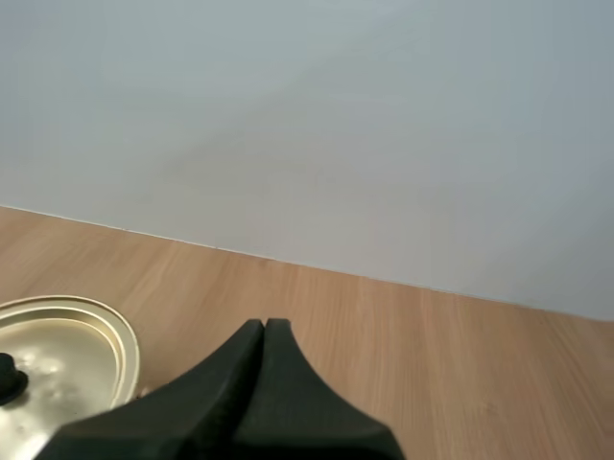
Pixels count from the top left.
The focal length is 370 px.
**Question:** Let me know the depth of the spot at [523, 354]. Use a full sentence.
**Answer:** Judging by eye, the spot at [523, 354] is 41.9 cm from the camera.

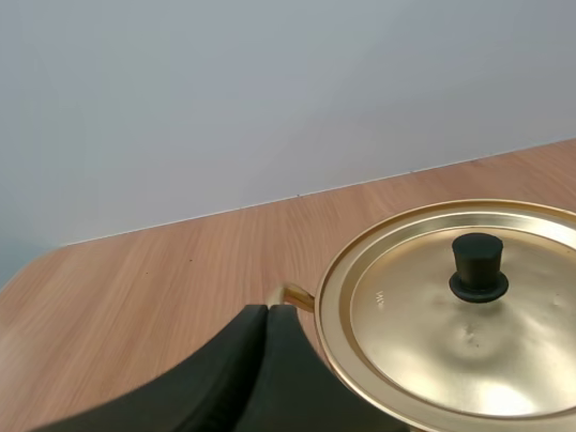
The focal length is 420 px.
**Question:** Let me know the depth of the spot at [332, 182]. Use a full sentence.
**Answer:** Judging by eye, the spot at [332, 182] is 49.6 cm from the camera.

